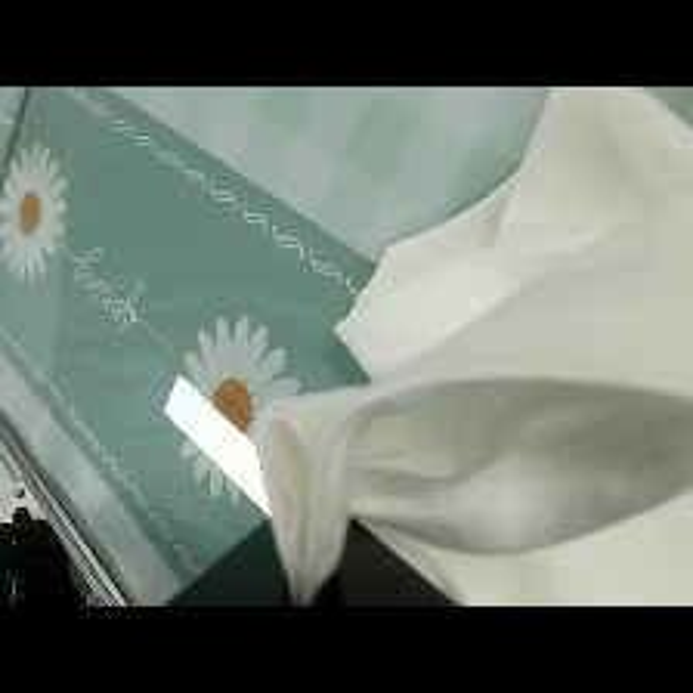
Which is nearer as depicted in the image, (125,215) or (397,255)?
(397,255)

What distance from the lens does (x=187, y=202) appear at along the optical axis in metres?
0.497

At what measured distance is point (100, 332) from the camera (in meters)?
0.571

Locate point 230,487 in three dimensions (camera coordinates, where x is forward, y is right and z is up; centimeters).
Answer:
(47.2, -4.7, -6.8)

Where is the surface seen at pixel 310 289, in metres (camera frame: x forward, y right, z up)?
(0.421, 0.006, 0.057)

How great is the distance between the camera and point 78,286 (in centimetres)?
59.1

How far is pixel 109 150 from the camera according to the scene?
1.838 ft

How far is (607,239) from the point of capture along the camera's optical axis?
0.304m

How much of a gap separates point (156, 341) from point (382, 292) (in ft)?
0.687

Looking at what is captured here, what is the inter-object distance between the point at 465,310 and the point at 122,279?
30.5 cm

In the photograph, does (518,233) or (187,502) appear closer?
(518,233)

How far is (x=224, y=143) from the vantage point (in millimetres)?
473

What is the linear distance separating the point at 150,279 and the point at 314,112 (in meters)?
0.179

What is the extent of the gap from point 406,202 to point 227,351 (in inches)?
6.22

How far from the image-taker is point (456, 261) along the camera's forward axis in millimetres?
350

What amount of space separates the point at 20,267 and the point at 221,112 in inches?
11.27

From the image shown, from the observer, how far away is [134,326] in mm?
539

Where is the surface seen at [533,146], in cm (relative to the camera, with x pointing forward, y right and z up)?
(32.3, 10.6, 10.8)

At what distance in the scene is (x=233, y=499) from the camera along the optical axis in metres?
0.471

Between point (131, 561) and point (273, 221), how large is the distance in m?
0.285

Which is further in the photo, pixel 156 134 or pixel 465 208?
pixel 156 134
